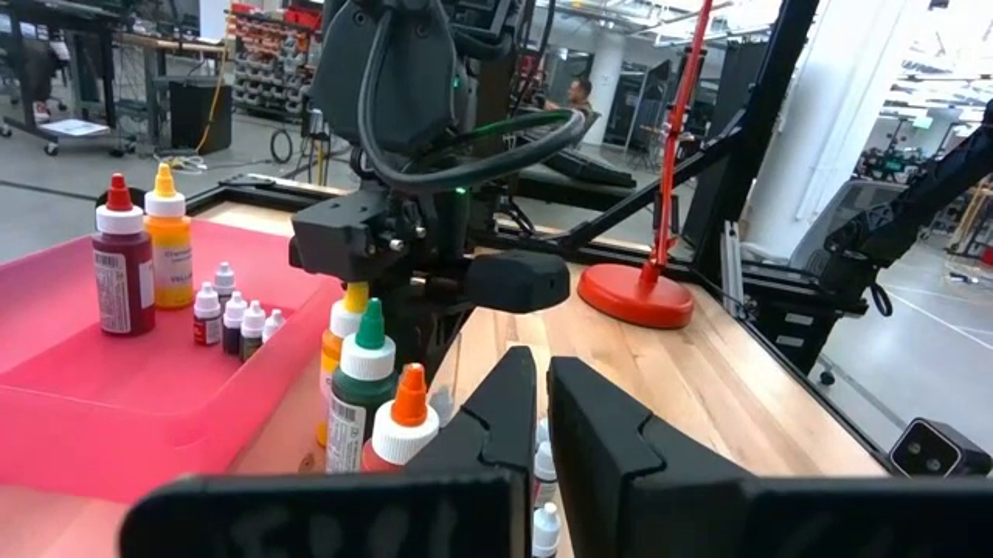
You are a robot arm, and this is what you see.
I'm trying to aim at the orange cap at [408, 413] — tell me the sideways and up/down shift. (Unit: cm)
4.9 centimetres left, then 6.8 centimetres down
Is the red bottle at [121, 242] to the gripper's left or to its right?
Left
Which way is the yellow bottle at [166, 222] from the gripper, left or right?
Left
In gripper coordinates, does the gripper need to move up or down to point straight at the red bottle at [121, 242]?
Down
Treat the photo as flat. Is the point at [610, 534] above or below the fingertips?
Below
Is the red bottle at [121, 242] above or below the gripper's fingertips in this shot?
Above
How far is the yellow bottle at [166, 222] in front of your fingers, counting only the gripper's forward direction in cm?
30.3 centimetres
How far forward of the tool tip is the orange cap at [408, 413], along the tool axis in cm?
8.3 centimetres
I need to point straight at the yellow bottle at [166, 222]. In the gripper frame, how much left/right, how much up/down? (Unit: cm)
28.5 centimetres left, then 3.7 centimetres down
